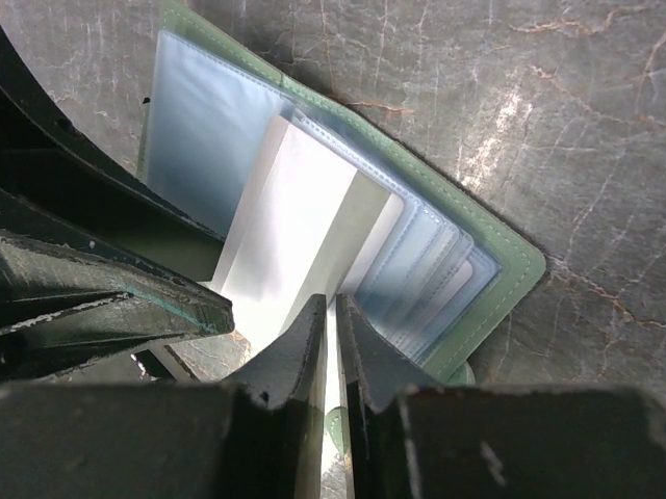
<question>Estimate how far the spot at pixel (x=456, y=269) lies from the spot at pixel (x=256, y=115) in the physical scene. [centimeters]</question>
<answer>~8.4 centimeters</answer>
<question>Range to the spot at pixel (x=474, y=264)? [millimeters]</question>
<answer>~128 millimeters</answer>
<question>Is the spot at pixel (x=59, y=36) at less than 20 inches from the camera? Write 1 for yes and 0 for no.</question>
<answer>1</answer>
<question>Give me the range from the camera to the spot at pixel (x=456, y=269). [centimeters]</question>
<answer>~13.0 centimeters</answer>
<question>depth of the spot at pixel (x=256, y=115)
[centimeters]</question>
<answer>~15.4 centimeters</answer>
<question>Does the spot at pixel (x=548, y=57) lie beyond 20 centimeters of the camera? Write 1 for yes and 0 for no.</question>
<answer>0</answer>
